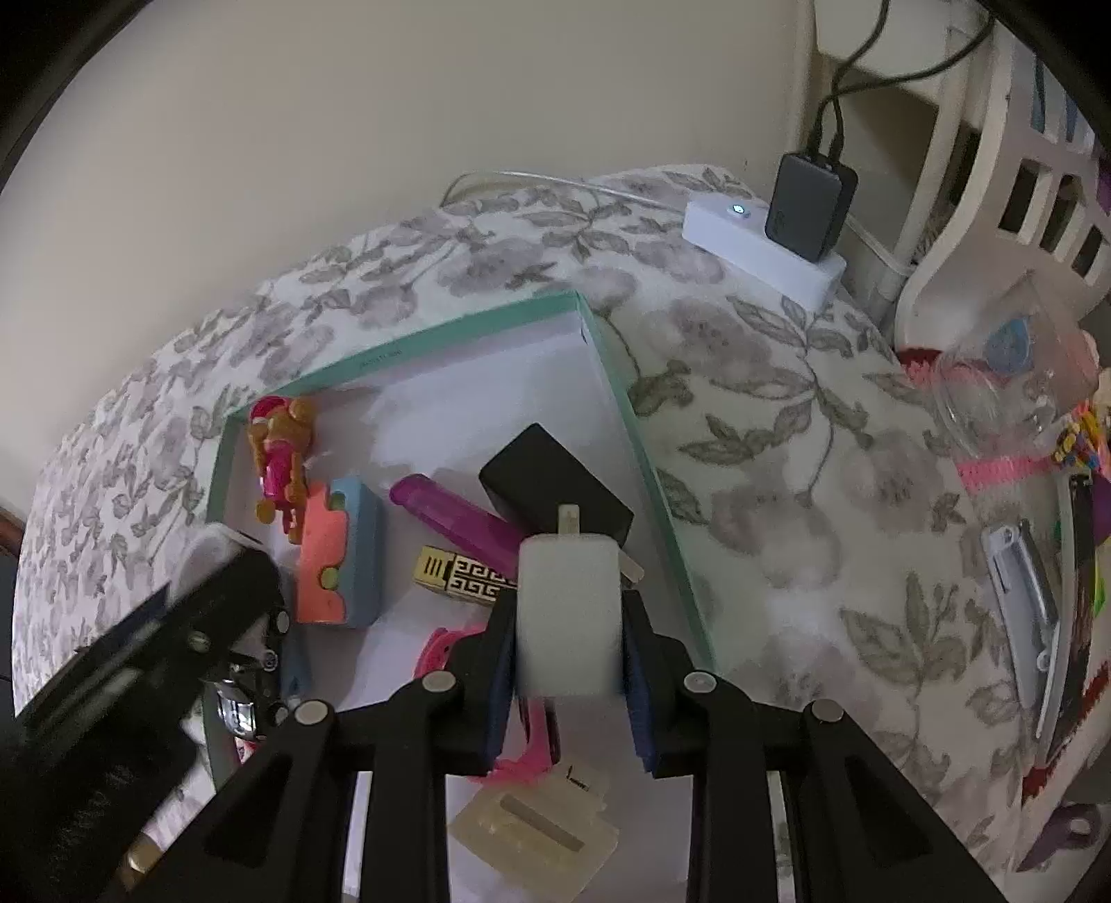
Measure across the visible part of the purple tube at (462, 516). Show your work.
Actual size ≈ 1.9 cm
Edge pixels: (448, 541), (471, 503)
Size in pixels = sqrt((471 - 448)^2 + (541 - 503)^2) = 44 px
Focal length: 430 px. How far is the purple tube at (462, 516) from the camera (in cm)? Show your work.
Distance from the camera = focal length * actual size / size in pixels = 430 * 1.9 / 44 = 18.6 cm
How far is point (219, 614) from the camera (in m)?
0.08
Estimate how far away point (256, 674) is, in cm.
13.1
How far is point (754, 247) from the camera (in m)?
0.23
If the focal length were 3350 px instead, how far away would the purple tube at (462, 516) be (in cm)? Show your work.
Distance from the camera = focal length * actual size / size in pixels = 3350 * 1.9 / 44 = 144.7 cm
